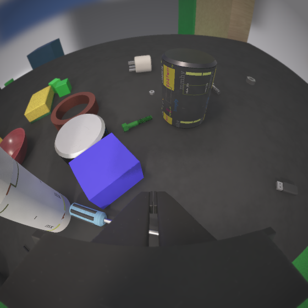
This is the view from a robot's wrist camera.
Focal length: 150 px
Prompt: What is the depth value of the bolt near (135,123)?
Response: 22.9 cm

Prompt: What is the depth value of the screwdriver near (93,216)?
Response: 14.3 cm

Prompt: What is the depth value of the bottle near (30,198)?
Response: 9.5 cm

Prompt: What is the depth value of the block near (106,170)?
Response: 14.7 cm

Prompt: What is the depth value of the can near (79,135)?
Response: 18.6 cm

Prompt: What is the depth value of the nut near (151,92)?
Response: 28.4 cm

